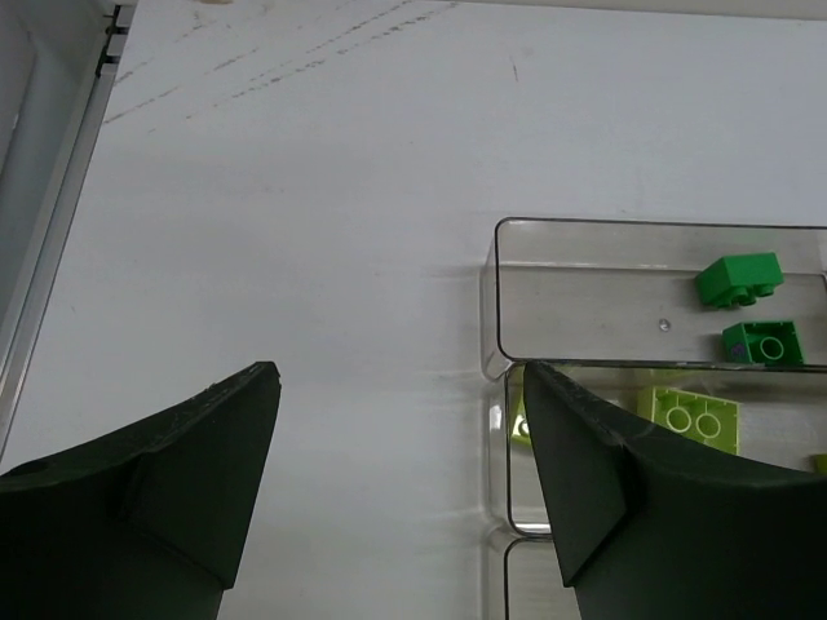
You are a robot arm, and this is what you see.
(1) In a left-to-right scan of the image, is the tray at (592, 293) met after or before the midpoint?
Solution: After
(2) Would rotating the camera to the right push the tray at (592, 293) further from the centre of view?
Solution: No
